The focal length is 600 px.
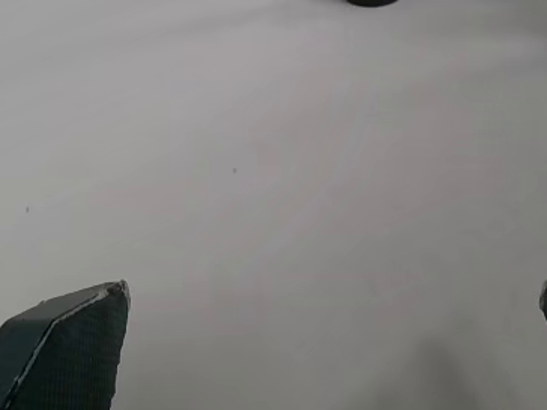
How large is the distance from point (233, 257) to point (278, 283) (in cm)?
1.4

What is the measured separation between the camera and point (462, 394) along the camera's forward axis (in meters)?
0.116

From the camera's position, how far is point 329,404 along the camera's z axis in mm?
120

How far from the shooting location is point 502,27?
200 millimetres

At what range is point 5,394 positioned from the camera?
0.203 ft

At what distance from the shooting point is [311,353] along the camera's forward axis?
5.06 inches

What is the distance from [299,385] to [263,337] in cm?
1.4

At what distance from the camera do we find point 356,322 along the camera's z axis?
5.21 inches

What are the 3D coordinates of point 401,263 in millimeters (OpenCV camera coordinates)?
(31, 14, 141)

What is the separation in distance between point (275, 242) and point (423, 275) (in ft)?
0.124

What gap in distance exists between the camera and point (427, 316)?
130 millimetres

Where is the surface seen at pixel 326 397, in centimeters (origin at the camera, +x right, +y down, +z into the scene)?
(1.1, 4.0, 12.1)

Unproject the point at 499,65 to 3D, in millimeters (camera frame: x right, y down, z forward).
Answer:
(70, -43, 187)

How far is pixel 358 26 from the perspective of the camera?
21.4cm

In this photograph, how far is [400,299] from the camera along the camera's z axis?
134 mm
